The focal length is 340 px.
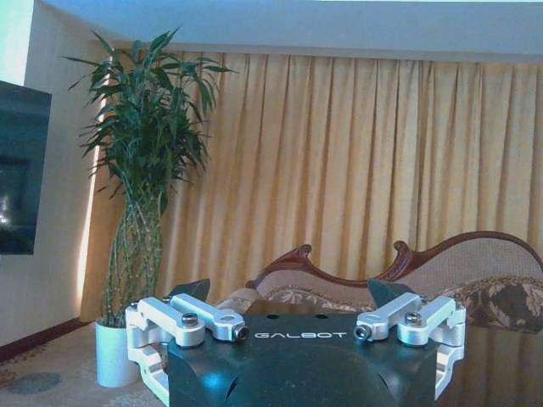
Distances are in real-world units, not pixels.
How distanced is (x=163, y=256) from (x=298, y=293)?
1.324m

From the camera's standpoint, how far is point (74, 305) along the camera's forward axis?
2.648 metres

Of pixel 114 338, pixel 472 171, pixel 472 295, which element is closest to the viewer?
pixel 472 295

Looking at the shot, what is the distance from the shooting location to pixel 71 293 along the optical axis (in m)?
2.604

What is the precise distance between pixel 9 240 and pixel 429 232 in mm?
2676

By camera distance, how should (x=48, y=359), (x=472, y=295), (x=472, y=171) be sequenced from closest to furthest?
(x=472, y=295)
(x=48, y=359)
(x=472, y=171)

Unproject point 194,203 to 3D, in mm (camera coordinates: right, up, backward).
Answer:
(-628, 32, -2670)

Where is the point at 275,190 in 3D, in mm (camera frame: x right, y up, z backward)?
(15, 137, -2606)

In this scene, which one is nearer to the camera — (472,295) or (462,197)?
(472,295)

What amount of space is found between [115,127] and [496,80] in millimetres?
2693

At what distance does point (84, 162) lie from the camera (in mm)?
2615

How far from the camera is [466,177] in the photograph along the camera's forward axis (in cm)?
246.5

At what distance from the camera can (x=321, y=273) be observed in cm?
201.4

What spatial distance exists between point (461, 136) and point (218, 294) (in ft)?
7.246

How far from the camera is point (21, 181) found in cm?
183.0

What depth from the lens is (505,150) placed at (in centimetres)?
245.1

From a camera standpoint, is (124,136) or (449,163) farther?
(449,163)

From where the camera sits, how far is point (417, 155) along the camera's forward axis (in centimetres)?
246.5

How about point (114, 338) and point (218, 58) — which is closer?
point (114, 338)

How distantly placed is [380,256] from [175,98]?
5.875 ft

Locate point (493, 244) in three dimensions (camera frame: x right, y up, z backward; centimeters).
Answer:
(125.1, -20.9, -188.6)

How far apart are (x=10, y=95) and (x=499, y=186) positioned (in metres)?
3.168

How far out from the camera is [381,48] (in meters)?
2.344
